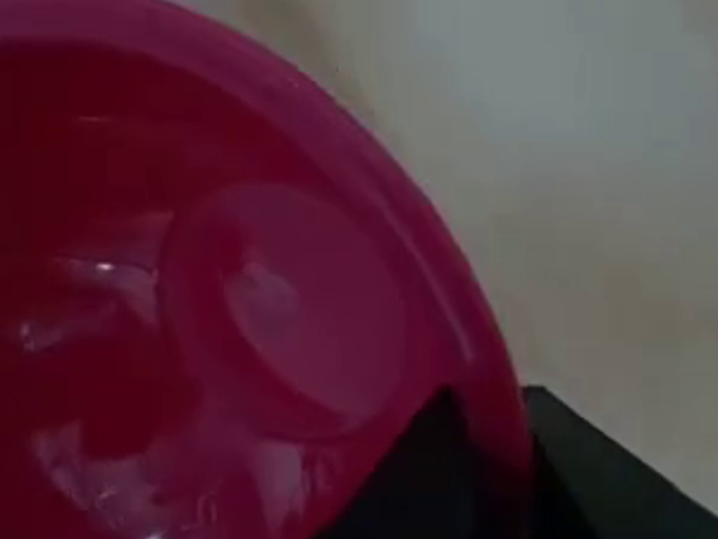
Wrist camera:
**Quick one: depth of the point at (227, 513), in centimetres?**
~13.4 cm.

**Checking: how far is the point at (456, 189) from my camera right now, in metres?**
~0.246 m.

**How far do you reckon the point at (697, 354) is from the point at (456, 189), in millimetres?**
~88 mm.

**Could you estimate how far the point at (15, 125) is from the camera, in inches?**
~4.8 in.

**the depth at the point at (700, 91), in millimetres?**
~211 mm.

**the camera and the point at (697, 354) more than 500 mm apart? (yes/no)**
No.

